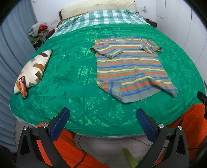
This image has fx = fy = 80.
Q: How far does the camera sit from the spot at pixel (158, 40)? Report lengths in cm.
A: 49.7 centimetres
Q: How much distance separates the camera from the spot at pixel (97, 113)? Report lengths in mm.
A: 278 millimetres
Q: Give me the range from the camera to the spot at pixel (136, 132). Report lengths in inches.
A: 10.3 inches
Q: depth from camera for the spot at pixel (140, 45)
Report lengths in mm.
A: 463 millimetres
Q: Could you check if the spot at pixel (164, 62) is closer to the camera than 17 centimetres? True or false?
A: False
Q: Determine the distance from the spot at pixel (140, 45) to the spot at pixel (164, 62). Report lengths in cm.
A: 20.8 centimetres
